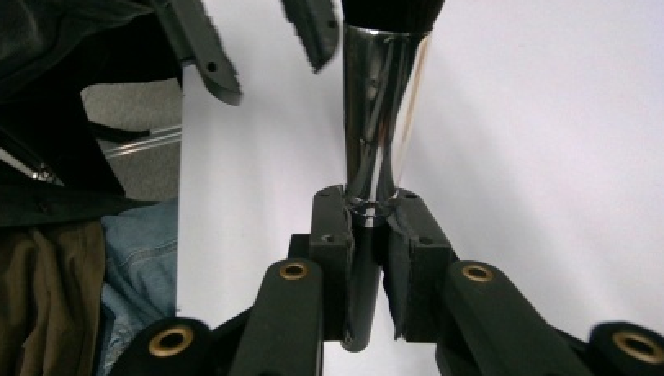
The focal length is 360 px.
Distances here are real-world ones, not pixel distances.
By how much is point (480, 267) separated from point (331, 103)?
9.54 inches

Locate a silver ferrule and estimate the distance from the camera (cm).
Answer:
(383, 107), 7.2 cm

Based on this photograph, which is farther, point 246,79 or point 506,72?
point 246,79

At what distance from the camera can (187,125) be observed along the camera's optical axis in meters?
0.305

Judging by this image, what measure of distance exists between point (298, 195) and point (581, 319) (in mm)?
175

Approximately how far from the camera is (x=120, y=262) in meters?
0.350

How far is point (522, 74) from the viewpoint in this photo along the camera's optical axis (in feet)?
0.931

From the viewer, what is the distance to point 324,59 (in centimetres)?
13.5

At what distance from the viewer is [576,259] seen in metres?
0.195

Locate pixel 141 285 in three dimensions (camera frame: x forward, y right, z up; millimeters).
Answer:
(341, -185, -94)

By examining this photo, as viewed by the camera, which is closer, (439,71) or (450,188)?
(450,188)

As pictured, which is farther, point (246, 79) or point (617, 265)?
point (246, 79)

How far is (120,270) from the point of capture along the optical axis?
34.5 cm

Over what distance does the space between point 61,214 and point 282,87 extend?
259mm

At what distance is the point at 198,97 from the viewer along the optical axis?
1.069 feet

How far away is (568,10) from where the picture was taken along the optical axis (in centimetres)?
32.2

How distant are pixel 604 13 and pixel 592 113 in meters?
0.130

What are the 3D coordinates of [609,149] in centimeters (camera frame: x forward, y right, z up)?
(23.2, 18.1, 2.5)
